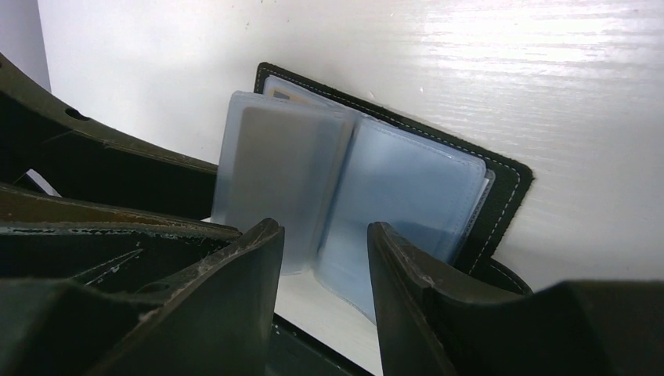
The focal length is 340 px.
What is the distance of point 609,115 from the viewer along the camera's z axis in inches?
4.35

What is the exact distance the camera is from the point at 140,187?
15.5 centimetres

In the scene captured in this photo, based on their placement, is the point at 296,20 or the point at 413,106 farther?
the point at 296,20

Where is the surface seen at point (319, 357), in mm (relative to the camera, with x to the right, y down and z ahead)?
(-6, 113, 222)

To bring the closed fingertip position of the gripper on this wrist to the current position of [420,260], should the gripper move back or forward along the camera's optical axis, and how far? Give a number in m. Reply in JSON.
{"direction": "back", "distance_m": 0.054}

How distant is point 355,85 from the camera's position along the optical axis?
0.170 metres

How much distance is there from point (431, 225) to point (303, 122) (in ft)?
0.241

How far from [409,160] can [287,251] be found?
0.265ft

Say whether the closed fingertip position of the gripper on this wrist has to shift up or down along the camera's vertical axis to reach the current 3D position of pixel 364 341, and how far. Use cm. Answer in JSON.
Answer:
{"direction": "down", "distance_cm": 7.2}

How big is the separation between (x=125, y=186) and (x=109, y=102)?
286 mm

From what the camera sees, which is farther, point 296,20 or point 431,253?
point 296,20

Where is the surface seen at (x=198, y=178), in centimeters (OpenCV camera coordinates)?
(-6.2, -0.4, 15.9)

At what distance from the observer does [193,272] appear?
0.086m

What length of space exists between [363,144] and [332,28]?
6.3 cm

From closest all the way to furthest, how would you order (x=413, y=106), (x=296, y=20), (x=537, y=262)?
(x=537, y=262) < (x=413, y=106) < (x=296, y=20)

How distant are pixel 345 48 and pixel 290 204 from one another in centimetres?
8.3

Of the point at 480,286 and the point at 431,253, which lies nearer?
the point at 480,286

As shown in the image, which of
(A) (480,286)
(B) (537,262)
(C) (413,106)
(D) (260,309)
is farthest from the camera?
(C) (413,106)

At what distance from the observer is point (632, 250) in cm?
11.2

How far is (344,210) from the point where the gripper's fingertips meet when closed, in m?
0.031

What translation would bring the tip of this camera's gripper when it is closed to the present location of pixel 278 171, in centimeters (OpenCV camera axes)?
(-2.1, -2.5, 0.9)

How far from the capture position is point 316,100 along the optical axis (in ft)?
0.587

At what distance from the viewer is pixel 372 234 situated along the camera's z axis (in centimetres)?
14.1

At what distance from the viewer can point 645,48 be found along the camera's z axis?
103mm

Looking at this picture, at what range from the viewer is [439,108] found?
0.478 ft

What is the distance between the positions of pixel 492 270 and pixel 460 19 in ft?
0.341

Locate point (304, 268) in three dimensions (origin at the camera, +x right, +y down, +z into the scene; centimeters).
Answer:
(-1.5, 4.7, 19.7)
